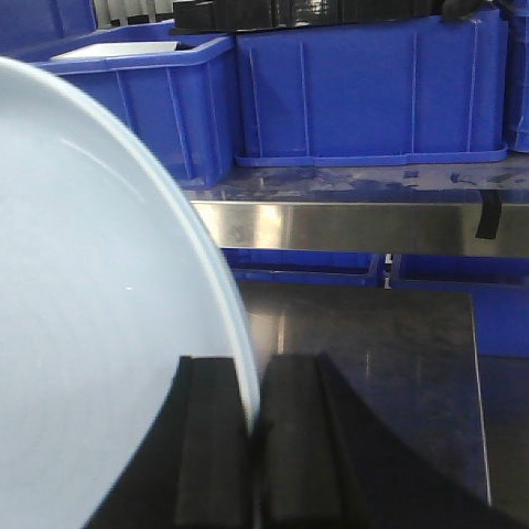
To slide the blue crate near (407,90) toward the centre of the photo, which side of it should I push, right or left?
Right
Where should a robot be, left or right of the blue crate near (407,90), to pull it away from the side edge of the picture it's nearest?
Left
